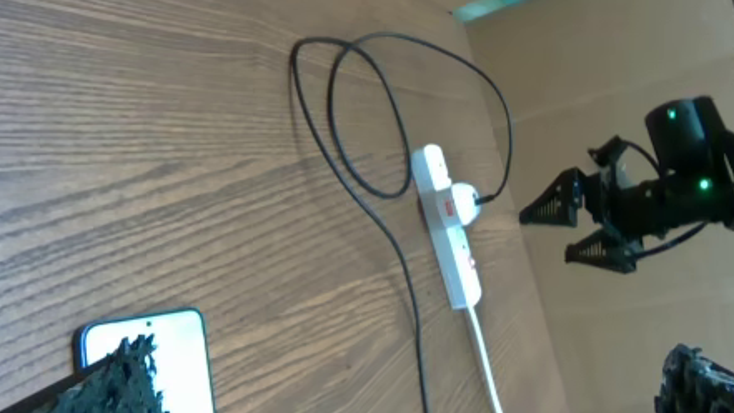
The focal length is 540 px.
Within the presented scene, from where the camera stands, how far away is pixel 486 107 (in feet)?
3.332

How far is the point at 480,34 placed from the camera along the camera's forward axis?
1007mm

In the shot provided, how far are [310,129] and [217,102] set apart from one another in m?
0.112

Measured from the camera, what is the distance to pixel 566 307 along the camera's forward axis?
99.4cm

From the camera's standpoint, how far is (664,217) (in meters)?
0.529

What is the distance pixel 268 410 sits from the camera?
38.3 cm

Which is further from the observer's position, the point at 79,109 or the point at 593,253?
the point at 593,253

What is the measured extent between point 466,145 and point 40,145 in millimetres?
665

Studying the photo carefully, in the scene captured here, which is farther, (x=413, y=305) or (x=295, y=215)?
(x=413, y=305)

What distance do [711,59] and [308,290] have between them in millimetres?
789

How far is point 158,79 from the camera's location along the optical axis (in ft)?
1.213

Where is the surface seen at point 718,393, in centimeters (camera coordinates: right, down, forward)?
(5.4, 2.9, 7.9)

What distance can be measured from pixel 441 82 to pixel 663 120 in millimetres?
372

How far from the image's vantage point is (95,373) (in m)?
0.086

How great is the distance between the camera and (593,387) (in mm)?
992

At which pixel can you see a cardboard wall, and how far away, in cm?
(663, 70), 87.0 cm

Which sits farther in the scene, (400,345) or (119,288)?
(400,345)

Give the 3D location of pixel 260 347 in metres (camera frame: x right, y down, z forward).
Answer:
(-0.074, 0.098, 0.391)
